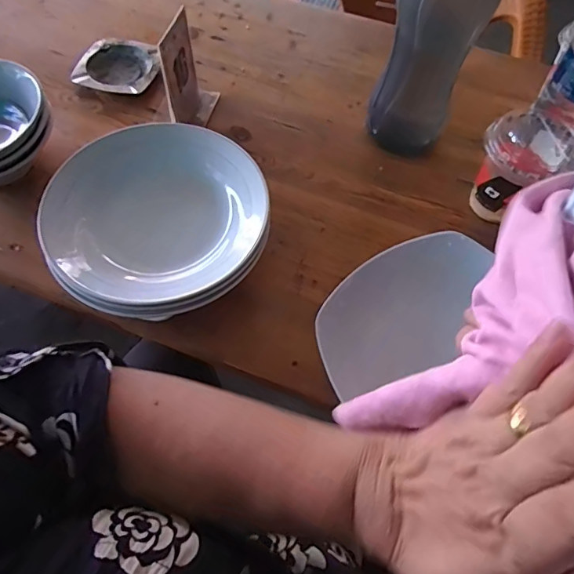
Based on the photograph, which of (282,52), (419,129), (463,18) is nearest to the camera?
(463,18)

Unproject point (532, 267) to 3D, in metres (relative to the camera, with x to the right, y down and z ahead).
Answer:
(0.128, -0.011, 0.250)

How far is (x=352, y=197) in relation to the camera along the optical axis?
0.567 meters

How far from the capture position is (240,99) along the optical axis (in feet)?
2.087

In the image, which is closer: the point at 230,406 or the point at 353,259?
the point at 230,406

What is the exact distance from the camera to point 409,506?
0.802ft

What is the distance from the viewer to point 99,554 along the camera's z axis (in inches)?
9.10

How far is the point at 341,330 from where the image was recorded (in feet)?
1.547

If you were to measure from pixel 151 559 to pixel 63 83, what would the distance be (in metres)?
0.609

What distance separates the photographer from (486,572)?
211 mm

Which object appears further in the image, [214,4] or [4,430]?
[214,4]

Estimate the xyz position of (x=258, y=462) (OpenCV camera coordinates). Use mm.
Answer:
(-16, 95, 268)

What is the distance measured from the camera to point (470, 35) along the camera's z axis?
18.27 inches

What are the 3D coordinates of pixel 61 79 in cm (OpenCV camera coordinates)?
(-30.6, -28.2, 62.8)

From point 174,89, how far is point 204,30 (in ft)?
0.666

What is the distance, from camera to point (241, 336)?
50.4 cm

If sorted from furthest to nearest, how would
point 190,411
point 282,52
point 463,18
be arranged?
point 282,52
point 463,18
point 190,411

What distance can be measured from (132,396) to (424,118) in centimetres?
44.5

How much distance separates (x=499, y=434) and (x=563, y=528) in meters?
0.046

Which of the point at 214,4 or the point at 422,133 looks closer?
the point at 422,133

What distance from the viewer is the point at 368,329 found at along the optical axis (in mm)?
474

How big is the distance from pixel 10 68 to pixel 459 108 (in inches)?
22.79

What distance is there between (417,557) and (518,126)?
1.430ft
